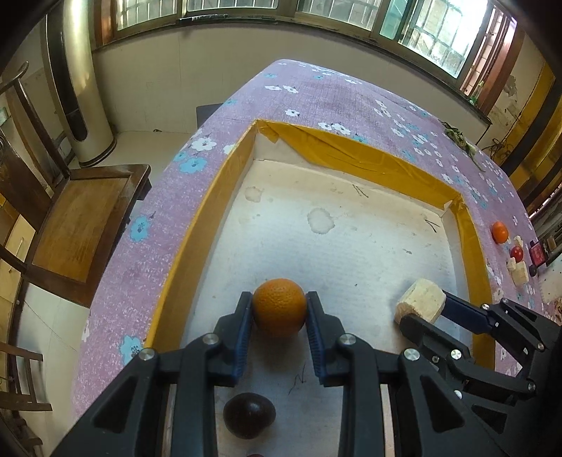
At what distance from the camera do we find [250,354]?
113 mm

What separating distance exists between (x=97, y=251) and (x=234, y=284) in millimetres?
473

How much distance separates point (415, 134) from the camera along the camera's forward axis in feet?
1.01

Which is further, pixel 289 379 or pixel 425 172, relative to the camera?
pixel 425 172

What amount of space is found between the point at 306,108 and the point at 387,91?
1.196 feet

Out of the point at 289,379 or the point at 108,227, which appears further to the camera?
the point at 108,227

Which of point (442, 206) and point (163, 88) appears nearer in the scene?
point (442, 206)

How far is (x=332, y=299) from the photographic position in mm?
137

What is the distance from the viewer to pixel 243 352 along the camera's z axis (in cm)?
8.0

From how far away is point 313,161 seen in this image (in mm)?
187

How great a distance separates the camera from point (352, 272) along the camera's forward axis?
150 mm

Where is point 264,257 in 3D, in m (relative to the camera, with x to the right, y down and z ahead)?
(-0.009, 0.010, 0.145)

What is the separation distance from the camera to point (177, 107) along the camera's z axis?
1.15 metres

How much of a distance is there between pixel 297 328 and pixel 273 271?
4.5 cm

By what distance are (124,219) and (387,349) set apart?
23.07 inches

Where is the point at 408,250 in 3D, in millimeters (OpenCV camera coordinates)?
(117, 8, 168)

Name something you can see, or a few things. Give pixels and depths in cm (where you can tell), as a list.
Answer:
- wooden chair (84,225)
- orange tangerine (279,307): 10.0 cm
- dark fruit (249,415): 8.0 cm
- yellow-rimmed shallow box (369,158): 17.5 cm
- cube (420,305): 11.7 cm

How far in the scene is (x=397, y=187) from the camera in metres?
0.19
